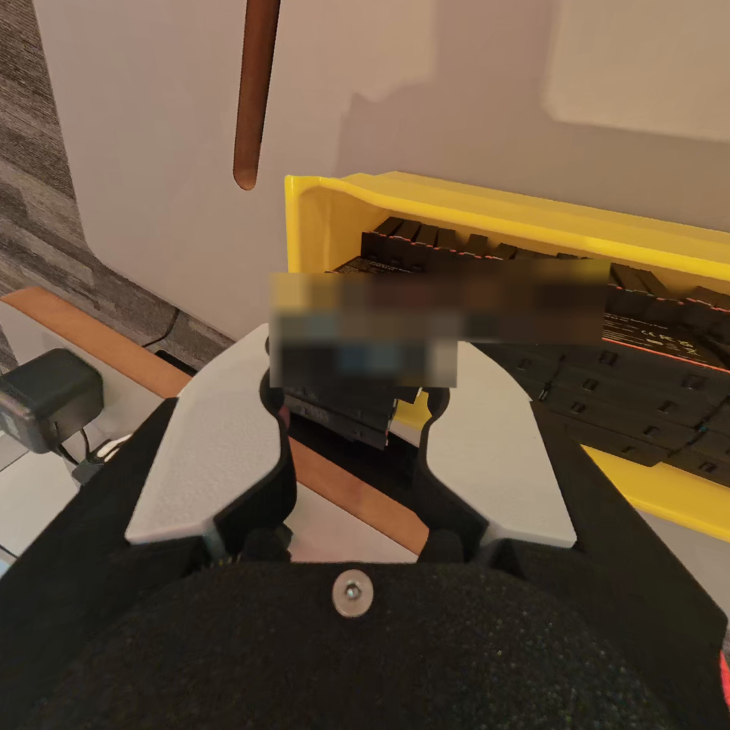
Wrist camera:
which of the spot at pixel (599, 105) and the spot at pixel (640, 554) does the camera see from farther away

The spot at pixel (599, 105)

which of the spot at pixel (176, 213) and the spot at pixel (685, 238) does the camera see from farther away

The spot at pixel (176, 213)

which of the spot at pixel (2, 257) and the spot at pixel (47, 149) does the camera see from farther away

The spot at pixel (2, 257)

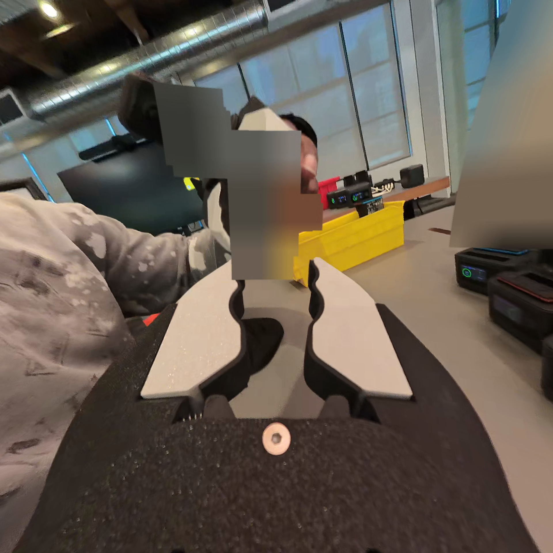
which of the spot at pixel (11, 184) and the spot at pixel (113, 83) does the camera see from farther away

The spot at pixel (113, 83)

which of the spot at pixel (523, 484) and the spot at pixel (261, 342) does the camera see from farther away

The spot at pixel (261, 342)

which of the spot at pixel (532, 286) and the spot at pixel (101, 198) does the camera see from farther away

The spot at pixel (101, 198)

